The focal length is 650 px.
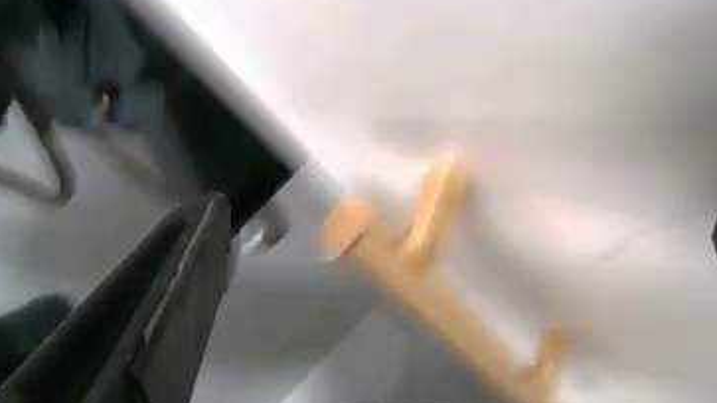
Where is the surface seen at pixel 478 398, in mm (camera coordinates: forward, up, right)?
(866, -271, 165)

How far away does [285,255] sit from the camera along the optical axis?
905 mm

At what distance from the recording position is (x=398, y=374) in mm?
963

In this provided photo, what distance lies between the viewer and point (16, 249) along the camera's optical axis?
2.367 feet

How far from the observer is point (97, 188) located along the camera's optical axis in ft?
2.393

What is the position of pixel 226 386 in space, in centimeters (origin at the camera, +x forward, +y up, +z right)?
(96.1, -27.2, -19.3)

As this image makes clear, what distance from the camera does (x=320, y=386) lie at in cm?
103.0

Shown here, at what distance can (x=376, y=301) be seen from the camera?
41.00 inches

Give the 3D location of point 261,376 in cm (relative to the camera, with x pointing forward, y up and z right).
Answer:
(99.5, -26.8, -14.7)

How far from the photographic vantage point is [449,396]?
893 mm

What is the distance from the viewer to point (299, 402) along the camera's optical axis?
1044 mm

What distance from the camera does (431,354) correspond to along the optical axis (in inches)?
36.87
